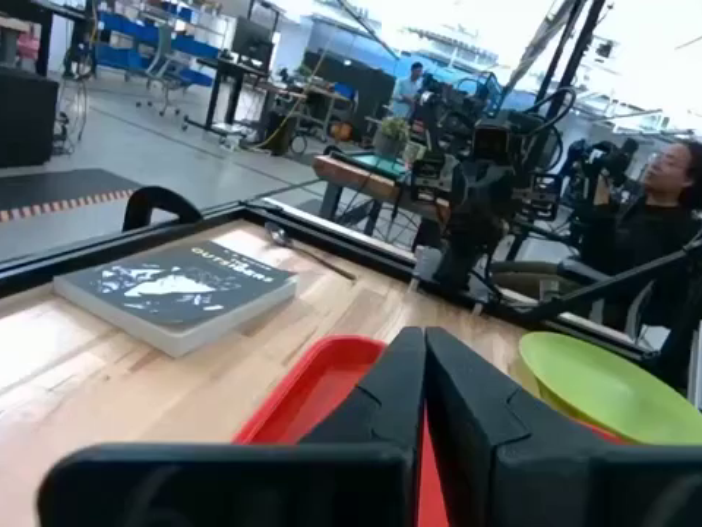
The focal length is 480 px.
Comparing how far the point at 13,76 and the point at 19,41 are from the camera, the nearer is the point at 13,76.
In camera coordinates, the point at 5,393 has a depth of 0.33m.
As for the point at 312,485 and the point at 399,24, the farther away is the point at 399,24.
Measured from the camera, the closer of the point at 432,51 and the point at 560,435 is the point at 560,435.
The actual distance between the point at 19,41 and the point at 13,76 is close to 0.76m.
